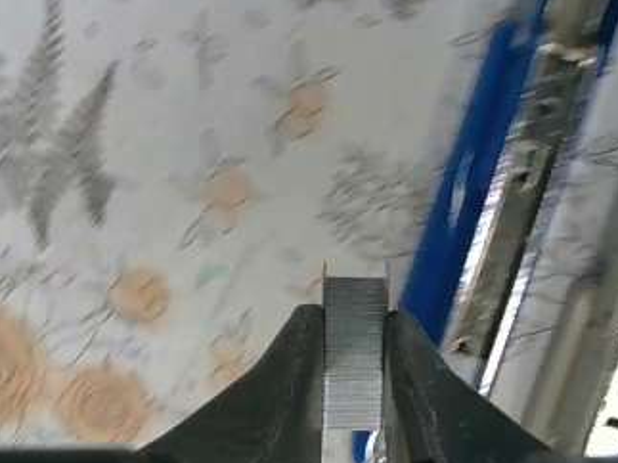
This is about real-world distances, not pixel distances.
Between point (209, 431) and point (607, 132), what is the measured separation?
175 millimetres

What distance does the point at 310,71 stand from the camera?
0.222 m

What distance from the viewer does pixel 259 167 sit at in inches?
8.99

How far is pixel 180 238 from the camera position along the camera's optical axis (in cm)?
23.4

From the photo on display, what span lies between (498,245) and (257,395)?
11.6cm

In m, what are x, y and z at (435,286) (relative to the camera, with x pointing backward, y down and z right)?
(-0.220, 0.016, 0.037)

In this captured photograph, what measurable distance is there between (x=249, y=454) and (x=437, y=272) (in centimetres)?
14.9

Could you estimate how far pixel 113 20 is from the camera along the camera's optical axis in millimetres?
223

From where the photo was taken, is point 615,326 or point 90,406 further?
point 90,406

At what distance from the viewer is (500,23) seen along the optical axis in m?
0.216

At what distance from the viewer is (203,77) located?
22.4 centimetres

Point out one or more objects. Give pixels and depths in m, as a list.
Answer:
- blue-handled stapler [567, 56]: 0.190 m

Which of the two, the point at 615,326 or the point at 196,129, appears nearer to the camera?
the point at 615,326

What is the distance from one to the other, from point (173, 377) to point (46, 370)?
41 millimetres

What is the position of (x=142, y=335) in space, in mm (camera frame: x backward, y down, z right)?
(-240, 33, -52)

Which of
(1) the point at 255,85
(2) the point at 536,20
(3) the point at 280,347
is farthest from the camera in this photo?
(1) the point at 255,85

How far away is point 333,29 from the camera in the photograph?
0.219 metres

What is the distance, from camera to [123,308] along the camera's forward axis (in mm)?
239
